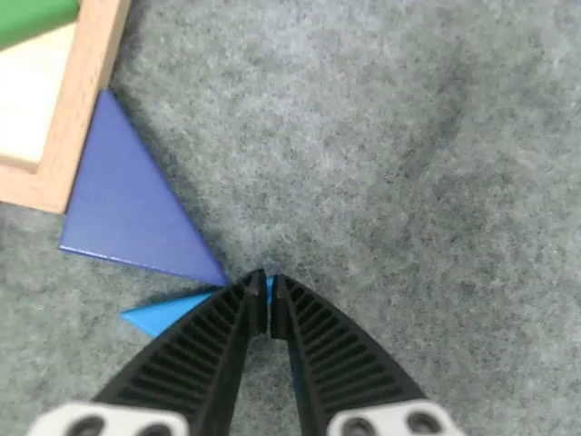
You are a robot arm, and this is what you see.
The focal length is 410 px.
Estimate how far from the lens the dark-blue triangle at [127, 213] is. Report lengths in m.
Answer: Roughly 0.117 meters.
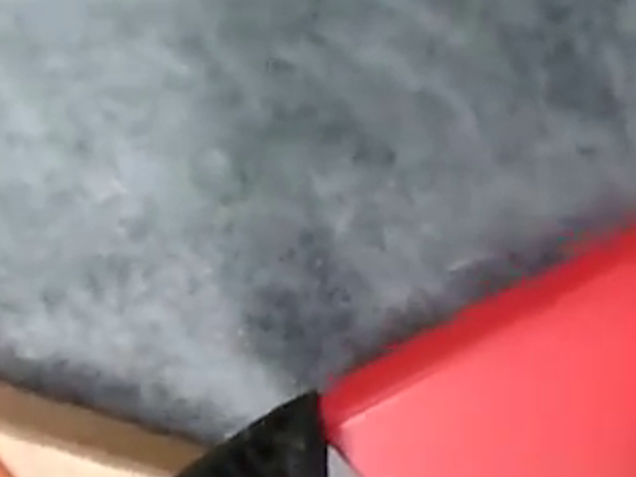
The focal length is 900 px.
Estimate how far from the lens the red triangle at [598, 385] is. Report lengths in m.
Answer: Roughly 0.107 meters.
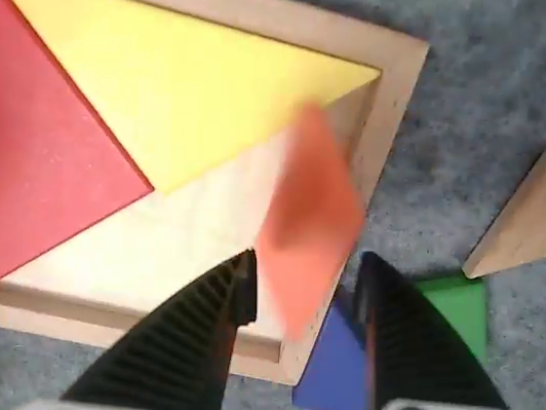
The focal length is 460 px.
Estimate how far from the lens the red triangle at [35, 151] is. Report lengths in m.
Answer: Roughly 0.136 meters.
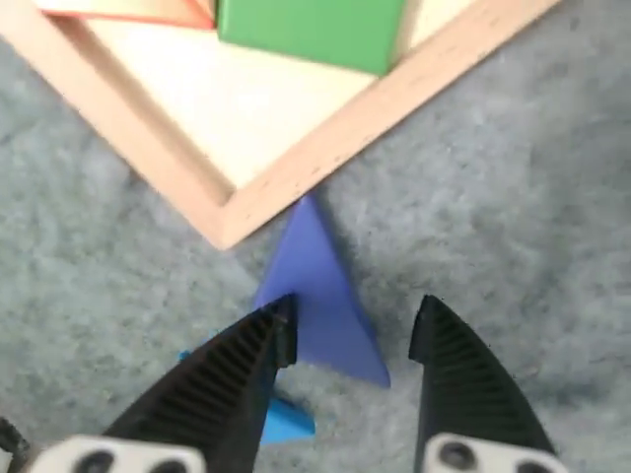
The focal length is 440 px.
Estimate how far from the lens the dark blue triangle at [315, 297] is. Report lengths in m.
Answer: Roughly 0.125 meters.
